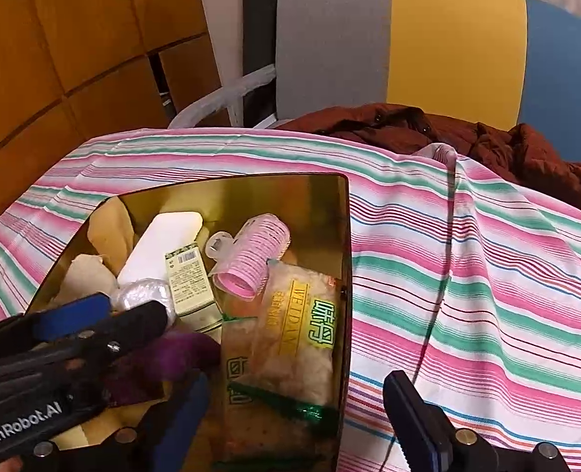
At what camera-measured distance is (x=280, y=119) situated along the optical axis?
1020 millimetres

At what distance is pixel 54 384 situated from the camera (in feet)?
0.207

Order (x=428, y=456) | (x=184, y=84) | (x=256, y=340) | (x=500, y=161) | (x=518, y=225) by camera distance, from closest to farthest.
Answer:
1. (x=428, y=456)
2. (x=256, y=340)
3. (x=518, y=225)
4. (x=500, y=161)
5. (x=184, y=84)

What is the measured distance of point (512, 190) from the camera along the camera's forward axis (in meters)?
0.291

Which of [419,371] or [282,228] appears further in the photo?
[282,228]

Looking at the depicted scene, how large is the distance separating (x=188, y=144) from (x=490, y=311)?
0.490 m

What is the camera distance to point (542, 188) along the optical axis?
1.311 feet

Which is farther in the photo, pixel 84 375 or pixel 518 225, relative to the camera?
pixel 518 225

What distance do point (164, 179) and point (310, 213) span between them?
0.244 m

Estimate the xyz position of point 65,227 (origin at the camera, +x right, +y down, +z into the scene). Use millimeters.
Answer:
(-350, -31, 388)

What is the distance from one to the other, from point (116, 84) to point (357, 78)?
814 mm

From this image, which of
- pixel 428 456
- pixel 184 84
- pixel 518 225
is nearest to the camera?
pixel 428 456

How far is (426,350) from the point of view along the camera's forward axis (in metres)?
0.181

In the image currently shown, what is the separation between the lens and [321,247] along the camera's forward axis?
0.269 metres

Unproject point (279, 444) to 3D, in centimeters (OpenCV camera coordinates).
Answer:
(-0.6, 10.8, 13.4)

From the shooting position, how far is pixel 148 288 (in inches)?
8.37

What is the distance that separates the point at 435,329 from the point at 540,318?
111 millimetres

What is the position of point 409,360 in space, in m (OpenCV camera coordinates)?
(0.080, 0.080, 0.181)

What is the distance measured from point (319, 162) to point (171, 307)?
0.827 ft

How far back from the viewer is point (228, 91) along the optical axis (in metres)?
0.789

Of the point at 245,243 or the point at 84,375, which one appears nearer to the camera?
the point at 84,375

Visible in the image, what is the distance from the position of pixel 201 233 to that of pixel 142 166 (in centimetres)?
25.9

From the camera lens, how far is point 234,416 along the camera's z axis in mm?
144
